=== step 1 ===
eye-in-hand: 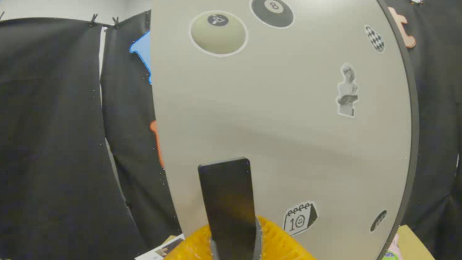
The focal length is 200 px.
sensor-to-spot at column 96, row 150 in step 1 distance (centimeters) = 81.3
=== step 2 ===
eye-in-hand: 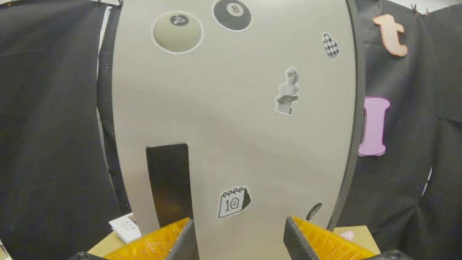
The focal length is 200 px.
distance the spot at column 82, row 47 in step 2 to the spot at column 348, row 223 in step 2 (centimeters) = 188.5
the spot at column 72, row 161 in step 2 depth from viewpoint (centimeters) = 82.0
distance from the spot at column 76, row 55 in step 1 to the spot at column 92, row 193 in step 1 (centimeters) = 78.2
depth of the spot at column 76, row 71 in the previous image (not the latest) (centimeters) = 75.0
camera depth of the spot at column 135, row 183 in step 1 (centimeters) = 84.4
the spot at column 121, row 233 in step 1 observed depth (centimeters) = 79.3
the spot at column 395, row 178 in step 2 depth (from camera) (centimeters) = 78.0
